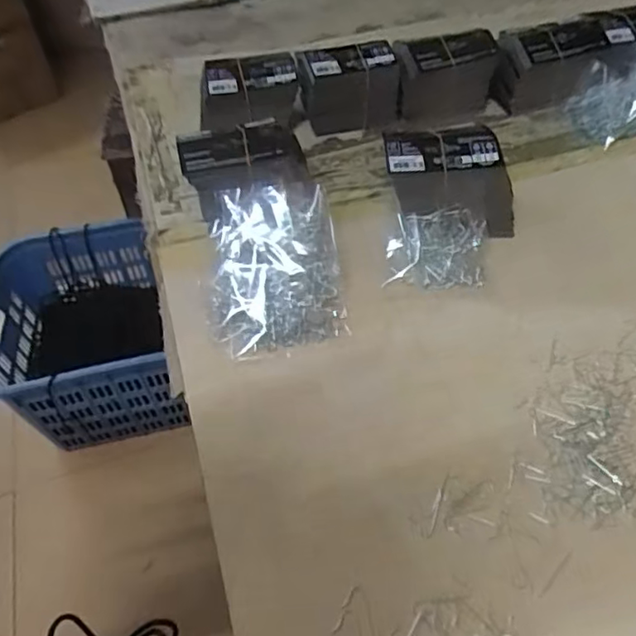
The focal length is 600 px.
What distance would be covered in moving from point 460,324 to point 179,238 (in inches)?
10.76

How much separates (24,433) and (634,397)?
1168mm

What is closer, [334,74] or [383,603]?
[383,603]

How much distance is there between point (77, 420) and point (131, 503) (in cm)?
18.9

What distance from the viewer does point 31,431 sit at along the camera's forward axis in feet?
4.047

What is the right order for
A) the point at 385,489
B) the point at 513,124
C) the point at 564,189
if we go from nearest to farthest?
the point at 385,489
the point at 564,189
the point at 513,124

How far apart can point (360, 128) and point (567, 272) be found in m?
0.287

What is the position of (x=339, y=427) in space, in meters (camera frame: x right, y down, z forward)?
(0.015, 0.077, 0.423)

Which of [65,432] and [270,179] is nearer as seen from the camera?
[270,179]

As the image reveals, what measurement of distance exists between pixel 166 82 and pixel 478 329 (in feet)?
1.771

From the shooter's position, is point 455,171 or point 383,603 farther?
point 455,171

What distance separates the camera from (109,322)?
4.754ft

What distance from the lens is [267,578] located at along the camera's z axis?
0.349 metres

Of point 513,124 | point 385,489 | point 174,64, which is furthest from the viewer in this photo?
point 174,64

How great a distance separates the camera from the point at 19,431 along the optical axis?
123.4cm

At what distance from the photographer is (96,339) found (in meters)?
1.485

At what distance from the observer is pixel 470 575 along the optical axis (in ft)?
1.148

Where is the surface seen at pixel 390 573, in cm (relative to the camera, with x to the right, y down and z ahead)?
(4.2, 14.9, 35.1)

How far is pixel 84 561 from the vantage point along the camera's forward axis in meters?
1.077

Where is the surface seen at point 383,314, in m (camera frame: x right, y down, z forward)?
(0.054, -0.003, 0.497)

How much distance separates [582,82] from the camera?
2.139 ft

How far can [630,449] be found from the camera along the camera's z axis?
1.299ft

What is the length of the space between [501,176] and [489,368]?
0.570 feet
